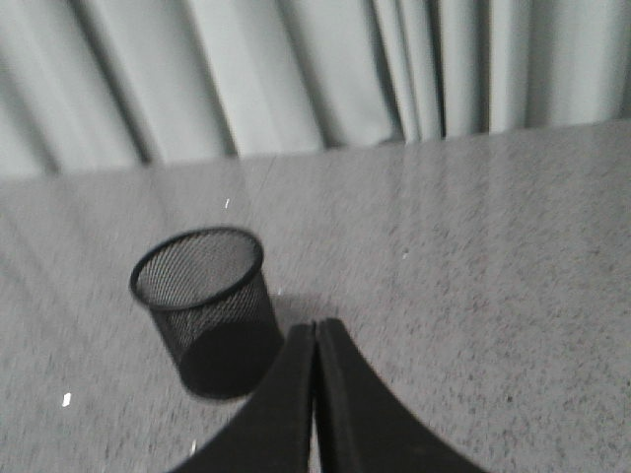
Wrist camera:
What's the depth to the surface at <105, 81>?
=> Somewhere near 68.7cm.
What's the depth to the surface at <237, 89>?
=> Somewhere near 65.5cm.
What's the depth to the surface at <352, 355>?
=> Somewhere near 9.4cm.
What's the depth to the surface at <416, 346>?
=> Somewhere near 35.4cm.
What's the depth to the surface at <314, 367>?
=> Somewhere near 9.1cm.
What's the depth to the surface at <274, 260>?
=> Somewhere near 47.6cm.
